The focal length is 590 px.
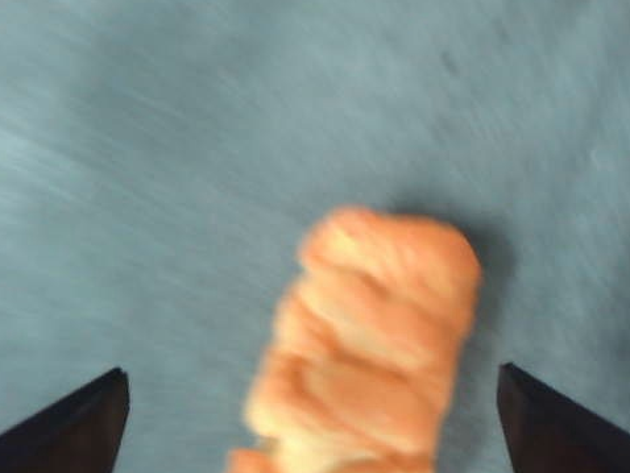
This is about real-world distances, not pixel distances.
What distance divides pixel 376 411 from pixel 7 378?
155 millimetres

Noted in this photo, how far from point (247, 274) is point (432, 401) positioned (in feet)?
0.279

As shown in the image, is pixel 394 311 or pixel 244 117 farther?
pixel 244 117

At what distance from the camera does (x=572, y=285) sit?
7.67 inches

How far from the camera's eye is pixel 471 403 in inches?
7.58

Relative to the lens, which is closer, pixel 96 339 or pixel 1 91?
pixel 96 339

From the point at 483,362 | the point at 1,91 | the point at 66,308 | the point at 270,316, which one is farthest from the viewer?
the point at 1,91

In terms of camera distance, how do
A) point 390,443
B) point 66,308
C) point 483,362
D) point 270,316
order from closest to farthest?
point 390,443
point 483,362
point 270,316
point 66,308

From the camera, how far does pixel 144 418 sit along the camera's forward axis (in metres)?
0.217

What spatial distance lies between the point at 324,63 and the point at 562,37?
0.288 feet

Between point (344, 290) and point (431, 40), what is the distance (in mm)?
109

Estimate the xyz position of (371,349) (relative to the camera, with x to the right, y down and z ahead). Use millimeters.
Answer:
(17, 34, 175)

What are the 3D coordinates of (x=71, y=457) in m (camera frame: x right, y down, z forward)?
(-0.040, 0.037, 0.098)

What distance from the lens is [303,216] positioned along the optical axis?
0.223 metres

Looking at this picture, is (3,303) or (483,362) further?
(3,303)

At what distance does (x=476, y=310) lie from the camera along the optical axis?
0.200 meters

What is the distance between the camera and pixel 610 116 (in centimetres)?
20.6

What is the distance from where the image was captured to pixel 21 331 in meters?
0.239

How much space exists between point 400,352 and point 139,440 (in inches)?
4.18

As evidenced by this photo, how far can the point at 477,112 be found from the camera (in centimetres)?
21.7

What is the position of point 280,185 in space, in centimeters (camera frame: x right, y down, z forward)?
(-1.3, -2.0, 22.9)

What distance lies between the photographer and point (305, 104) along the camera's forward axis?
23.5 centimetres

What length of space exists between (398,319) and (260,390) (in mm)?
47
